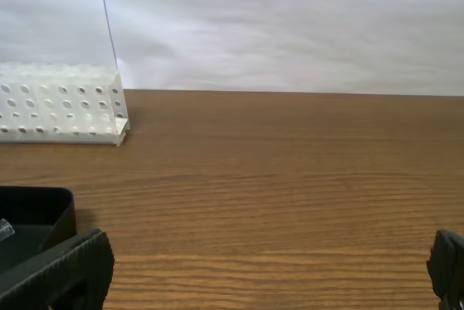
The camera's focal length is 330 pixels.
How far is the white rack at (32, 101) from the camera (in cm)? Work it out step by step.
Actual span: about 10.3 cm
Opposite edges: (40, 64), (40, 142)
Span in pixels = 142 - 64 = 78 px
Distance from the camera = focal length * actual span / span in pixels = 330 * 10.3 / 78 = 43.6 cm
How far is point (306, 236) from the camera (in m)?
0.336
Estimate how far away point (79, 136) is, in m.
0.444
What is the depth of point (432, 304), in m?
0.280
